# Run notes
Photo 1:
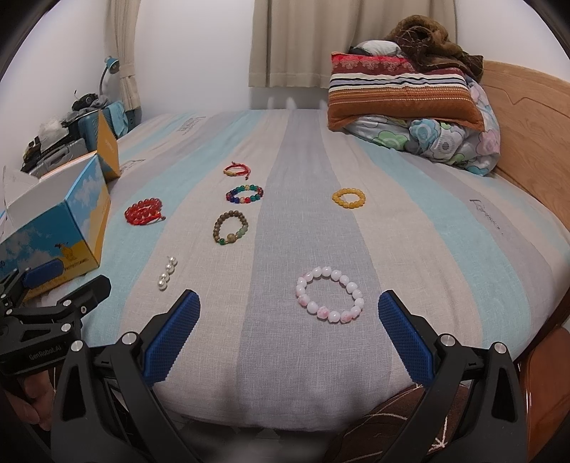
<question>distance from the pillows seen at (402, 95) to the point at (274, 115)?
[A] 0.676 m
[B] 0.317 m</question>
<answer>A</answer>
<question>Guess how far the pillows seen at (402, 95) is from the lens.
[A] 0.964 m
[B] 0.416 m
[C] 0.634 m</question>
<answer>C</answer>
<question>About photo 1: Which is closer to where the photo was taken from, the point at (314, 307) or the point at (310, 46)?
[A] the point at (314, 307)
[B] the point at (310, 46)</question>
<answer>A</answer>
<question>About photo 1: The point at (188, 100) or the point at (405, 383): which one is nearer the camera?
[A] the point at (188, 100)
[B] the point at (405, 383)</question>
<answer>B</answer>
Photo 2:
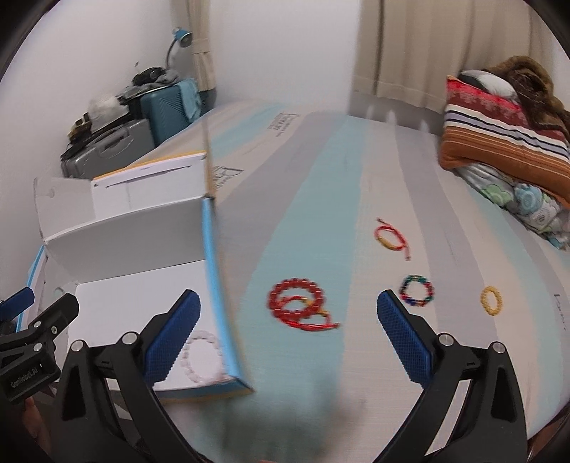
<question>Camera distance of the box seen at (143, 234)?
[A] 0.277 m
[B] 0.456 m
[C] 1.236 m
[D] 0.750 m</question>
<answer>A</answer>
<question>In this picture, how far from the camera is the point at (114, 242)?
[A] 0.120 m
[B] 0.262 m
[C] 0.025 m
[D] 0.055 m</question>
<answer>B</answer>
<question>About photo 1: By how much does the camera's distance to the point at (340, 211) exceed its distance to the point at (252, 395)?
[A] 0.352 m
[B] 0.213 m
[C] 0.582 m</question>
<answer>B</answer>
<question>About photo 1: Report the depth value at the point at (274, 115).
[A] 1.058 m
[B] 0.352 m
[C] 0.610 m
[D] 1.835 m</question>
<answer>A</answer>
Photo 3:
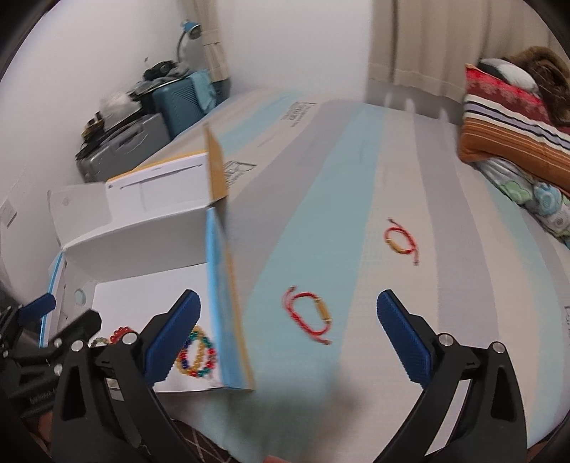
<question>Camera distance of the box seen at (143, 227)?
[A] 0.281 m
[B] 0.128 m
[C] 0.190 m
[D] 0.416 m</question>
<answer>A</answer>
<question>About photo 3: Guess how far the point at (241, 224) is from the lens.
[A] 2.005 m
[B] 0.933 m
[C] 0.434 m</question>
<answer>C</answer>
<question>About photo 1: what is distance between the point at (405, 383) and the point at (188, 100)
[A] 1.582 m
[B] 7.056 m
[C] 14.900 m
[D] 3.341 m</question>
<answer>A</answer>
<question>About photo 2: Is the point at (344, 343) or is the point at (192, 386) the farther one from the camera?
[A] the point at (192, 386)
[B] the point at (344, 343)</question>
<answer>B</answer>
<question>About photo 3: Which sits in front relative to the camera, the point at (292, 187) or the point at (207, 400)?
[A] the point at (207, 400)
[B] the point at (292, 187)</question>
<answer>A</answer>
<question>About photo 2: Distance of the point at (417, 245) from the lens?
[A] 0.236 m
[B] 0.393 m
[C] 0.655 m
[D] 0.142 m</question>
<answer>B</answer>
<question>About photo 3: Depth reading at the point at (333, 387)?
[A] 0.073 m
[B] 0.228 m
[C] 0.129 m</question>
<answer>B</answer>
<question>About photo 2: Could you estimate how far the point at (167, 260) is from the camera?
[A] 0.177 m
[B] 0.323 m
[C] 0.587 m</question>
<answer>B</answer>
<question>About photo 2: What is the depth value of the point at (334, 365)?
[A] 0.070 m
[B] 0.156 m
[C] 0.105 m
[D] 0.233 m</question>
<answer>D</answer>
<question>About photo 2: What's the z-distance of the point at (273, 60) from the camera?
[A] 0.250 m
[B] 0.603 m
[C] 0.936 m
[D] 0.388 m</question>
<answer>C</answer>
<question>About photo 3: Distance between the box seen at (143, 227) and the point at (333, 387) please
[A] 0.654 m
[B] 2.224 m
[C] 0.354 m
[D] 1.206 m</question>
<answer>C</answer>
